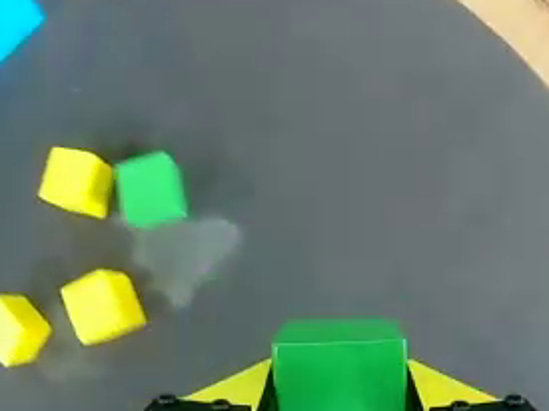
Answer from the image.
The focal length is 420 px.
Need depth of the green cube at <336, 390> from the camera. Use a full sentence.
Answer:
From the viewpoint of this photo, the green cube at <336, 390> is 9.4 cm away.
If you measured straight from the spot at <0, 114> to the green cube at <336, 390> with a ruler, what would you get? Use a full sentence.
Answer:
The vector from the spot at <0, 114> to the green cube at <336, 390> has a length of 30.2 cm.
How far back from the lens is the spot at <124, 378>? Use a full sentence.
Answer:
Measured from the camera, the spot at <124, 378> is 21.9 cm away.
